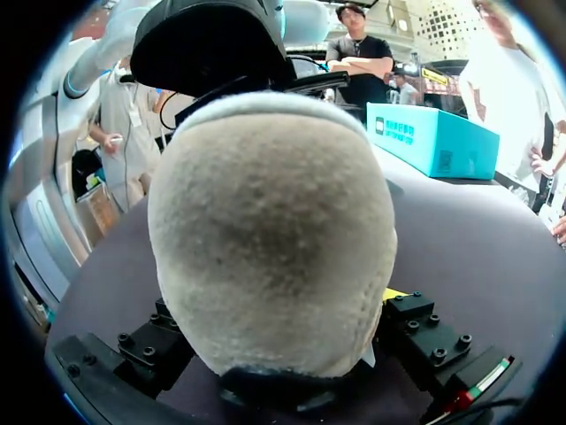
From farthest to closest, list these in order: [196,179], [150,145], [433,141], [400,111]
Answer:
[150,145]
[400,111]
[433,141]
[196,179]

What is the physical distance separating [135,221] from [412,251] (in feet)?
1.35

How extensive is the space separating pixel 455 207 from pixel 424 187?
0.240 feet

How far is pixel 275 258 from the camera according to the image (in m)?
0.04

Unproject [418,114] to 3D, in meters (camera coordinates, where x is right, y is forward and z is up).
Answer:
(0.260, 0.284, 0.217)

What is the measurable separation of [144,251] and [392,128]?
58.1 centimetres

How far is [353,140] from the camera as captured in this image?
0.04 m

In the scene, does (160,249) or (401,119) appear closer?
(160,249)

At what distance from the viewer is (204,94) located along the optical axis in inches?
3.59

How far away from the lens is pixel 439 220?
18.6cm

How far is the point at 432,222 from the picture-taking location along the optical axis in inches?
7.23

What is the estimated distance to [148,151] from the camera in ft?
2.51

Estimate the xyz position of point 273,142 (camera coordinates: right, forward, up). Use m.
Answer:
(-0.005, 0.039, 0.017)

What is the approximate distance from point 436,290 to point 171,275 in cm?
16.9

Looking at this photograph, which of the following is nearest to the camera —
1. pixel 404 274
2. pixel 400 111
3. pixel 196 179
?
pixel 196 179

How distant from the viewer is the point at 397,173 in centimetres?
32.1

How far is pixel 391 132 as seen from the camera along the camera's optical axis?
1.377ft

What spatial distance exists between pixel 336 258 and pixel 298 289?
1.2 cm

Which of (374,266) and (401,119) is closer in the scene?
(374,266)

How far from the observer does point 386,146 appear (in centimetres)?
46.5

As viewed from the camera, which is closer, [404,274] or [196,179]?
[196,179]

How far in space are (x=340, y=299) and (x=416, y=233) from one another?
17.5 cm

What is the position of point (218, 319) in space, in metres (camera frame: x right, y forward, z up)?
(-0.021, 0.042, -0.027)
